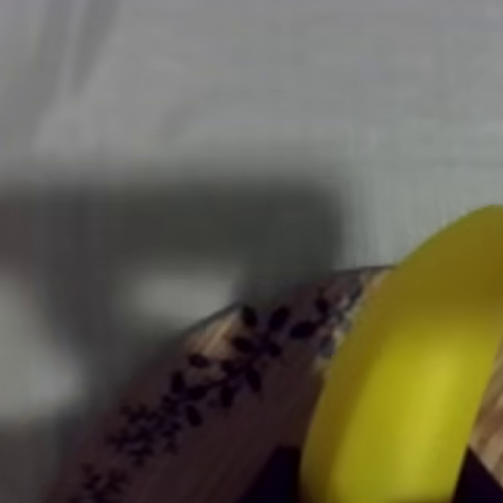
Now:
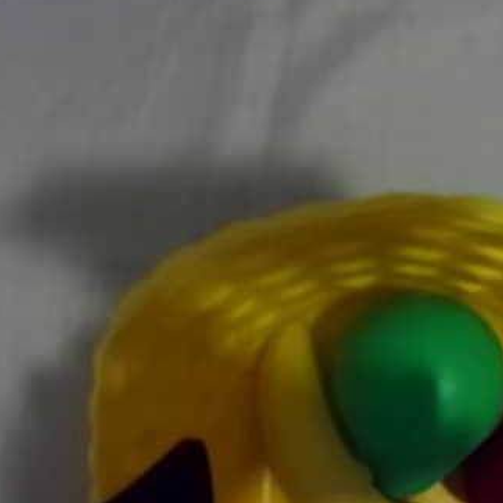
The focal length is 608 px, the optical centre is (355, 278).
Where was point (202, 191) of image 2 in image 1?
out of view
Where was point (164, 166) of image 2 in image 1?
out of view
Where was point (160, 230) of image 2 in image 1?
out of view
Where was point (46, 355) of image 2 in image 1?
out of view
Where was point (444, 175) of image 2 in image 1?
out of view
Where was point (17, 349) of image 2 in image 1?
out of view
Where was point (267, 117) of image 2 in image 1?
out of view
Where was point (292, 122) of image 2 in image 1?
out of view
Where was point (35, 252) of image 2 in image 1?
out of view
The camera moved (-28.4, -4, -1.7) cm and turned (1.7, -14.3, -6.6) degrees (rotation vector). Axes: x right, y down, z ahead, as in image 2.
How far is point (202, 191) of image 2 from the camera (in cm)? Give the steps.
In image 1: out of view, so can't triangulate
Estimated depth ~ 29.9 cm
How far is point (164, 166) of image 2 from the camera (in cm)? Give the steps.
In image 1: out of view, so can't triangulate
Estimated depth ~ 30.2 cm
